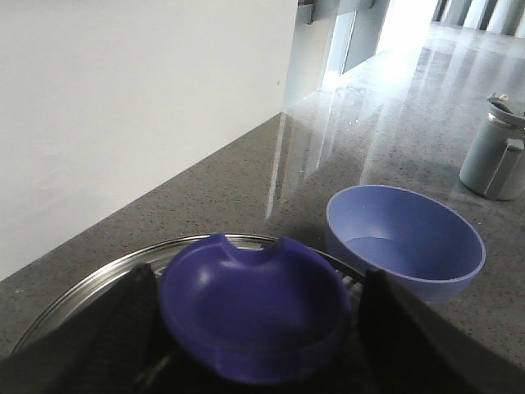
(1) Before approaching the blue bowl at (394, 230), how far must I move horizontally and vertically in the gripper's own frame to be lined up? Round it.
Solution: 0.15 m to the right, 0.14 m down
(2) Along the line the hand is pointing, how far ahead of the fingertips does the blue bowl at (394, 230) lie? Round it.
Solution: about 0.30 m
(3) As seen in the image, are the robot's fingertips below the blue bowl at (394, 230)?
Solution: yes
